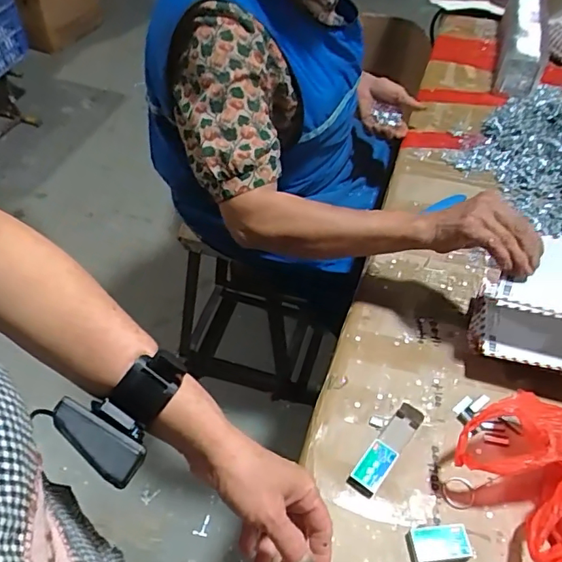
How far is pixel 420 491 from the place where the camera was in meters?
0.515

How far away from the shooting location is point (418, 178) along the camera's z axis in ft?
2.795

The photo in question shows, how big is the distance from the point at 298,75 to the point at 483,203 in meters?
0.332

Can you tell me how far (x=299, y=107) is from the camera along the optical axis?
746 mm

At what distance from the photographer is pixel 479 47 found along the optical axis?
3.696 feet

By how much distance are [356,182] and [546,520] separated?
0.646 metres

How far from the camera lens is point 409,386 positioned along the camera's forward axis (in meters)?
0.594

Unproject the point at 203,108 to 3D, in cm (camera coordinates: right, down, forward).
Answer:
(-9.6, -21.1, 63.9)

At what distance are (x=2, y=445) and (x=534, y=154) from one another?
2.901ft

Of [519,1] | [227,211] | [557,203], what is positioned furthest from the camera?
[519,1]

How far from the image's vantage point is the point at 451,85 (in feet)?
3.365

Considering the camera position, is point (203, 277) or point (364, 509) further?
point (203, 277)

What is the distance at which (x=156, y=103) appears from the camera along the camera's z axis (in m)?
0.769

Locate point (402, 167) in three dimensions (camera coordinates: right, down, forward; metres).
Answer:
(0.197, -0.185, 0.853)

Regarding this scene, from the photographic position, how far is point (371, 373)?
605mm

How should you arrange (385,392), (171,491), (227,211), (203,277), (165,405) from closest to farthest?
(165,405)
(385,392)
(227,211)
(171,491)
(203,277)

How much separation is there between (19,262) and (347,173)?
0.700 m

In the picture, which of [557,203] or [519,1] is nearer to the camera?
[557,203]

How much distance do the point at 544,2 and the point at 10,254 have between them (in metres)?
1.305

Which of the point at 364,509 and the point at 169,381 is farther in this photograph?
the point at 364,509

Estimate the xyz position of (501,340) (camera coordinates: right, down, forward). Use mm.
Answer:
(249, 68, 585)

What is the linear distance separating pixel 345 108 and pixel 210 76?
0.304 meters

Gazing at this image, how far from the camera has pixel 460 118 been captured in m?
0.954
